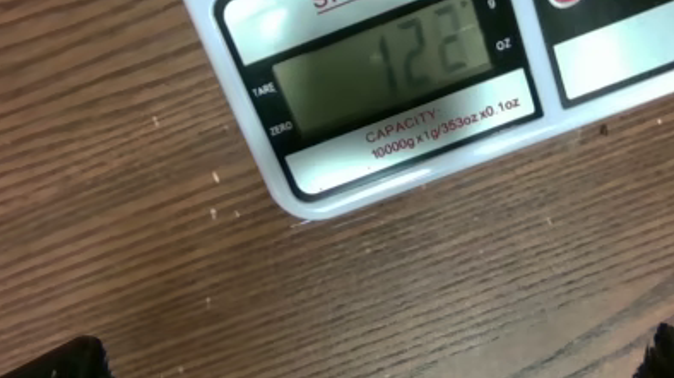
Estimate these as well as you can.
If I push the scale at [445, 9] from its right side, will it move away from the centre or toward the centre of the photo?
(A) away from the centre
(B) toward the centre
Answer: (B) toward the centre
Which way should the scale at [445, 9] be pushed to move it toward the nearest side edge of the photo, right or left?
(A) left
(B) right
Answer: (B) right
